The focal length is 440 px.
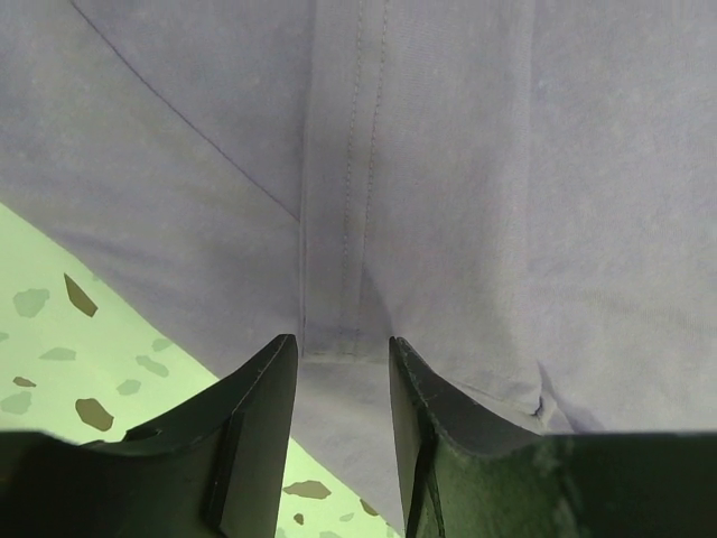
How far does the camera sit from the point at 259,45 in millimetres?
127

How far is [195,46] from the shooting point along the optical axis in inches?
4.98

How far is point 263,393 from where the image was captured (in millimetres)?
97

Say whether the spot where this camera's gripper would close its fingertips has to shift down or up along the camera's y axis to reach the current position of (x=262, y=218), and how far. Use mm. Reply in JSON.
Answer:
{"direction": "up", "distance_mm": 43}

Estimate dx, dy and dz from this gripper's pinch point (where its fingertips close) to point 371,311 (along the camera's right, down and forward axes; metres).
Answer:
(0.010, -0.010, 0.013)

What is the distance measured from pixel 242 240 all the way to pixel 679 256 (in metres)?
0.157

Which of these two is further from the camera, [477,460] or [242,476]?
[242,476]

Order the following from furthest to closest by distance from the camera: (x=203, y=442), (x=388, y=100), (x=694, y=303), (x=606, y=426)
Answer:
(x=606, y=426) > (x=694, y=303) > (x=388, y=100) > (x=203, y=442)

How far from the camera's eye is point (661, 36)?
126mm

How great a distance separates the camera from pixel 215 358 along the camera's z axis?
0.173 meters

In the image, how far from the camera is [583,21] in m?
0.124

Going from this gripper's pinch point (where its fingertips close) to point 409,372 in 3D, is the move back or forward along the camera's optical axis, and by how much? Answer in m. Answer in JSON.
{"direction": "back", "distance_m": 0.041}

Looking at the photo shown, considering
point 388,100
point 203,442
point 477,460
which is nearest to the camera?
point 477,460

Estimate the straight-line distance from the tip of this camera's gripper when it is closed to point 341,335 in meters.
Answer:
0.017

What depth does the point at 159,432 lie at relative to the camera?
0.237 feet

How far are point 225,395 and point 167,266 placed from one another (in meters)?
0.080

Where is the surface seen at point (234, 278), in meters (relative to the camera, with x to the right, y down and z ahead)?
(-0.048, 0.002, 0.159)

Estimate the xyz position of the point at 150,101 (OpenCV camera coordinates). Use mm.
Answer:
(-66, -52, 133)

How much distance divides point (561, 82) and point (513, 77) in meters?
0.015

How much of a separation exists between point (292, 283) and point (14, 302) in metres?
0.107

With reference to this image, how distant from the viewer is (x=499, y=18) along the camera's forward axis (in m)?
0.124

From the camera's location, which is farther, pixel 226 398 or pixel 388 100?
pixel 388 100

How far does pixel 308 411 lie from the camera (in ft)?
0.611

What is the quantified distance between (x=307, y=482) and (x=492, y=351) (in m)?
0.111

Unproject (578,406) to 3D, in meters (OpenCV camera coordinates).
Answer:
(0.092, 0.058, 0.187)

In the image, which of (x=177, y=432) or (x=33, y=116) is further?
(x=33, y=116)
